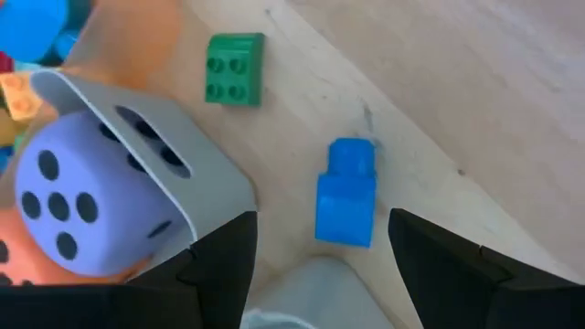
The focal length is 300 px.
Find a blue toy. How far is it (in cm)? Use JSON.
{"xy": [41, 23], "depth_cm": 20.5}
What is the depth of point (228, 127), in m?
0.211
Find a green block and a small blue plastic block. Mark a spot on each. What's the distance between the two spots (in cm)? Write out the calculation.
Green block: pixel (234, 49), depth ~ 18.2 cm
Small blue plastic block: pixel (345, 185), depth ~ 15.8 cm
Gap across the image ~ 10.4 cm
Depth gap = 18.2 - 15.8 = 2.4 cm
Straight-line distance = sqrt(gap across the image**2 + depth gap**2) = sqrt(10.4**2 + 2.4**2) = 10.7 cm
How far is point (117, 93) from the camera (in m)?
0.171
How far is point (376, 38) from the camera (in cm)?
17.1
